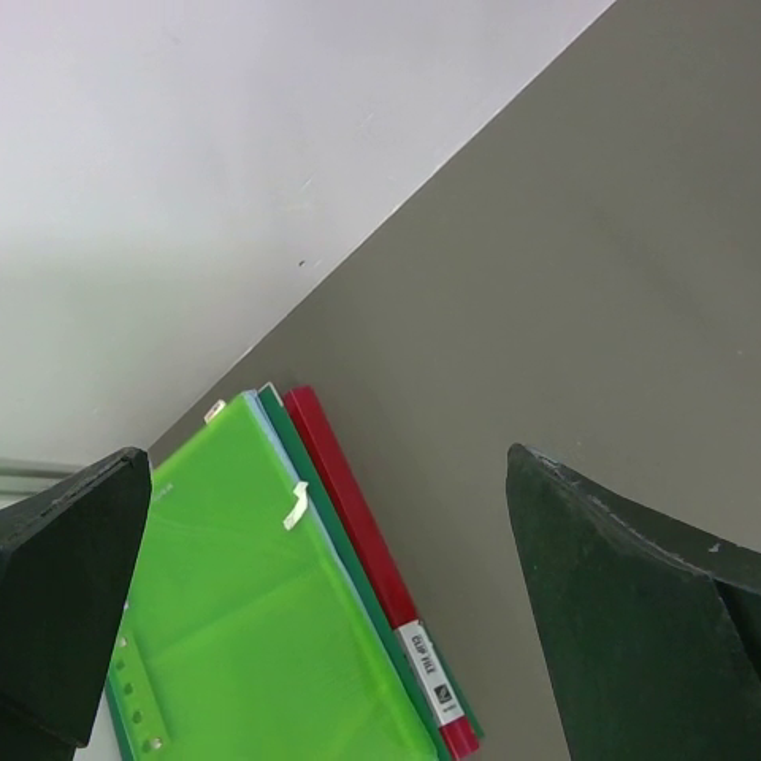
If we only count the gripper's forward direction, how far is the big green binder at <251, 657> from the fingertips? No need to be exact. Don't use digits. Six centimetres.
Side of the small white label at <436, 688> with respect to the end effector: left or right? Right.
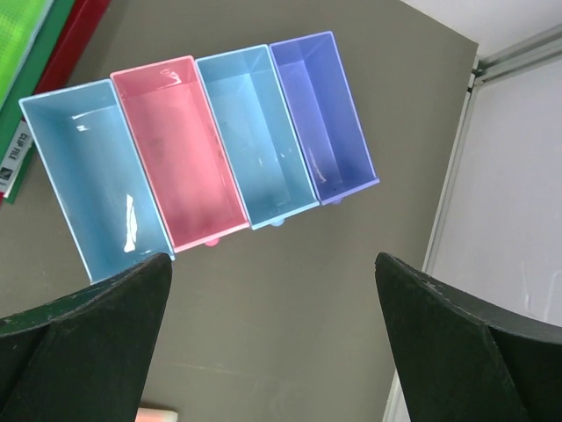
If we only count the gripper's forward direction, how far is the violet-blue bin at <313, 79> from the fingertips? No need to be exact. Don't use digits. Thirty-one centimetres.
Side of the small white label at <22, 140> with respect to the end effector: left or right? Left.
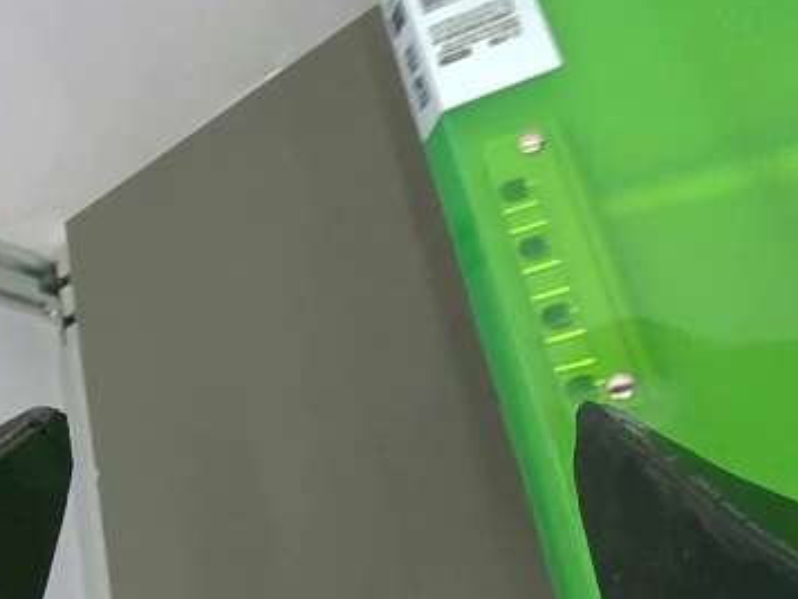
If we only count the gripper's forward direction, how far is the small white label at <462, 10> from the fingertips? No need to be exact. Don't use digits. Eighteen centimetres.
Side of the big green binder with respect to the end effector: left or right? Right.
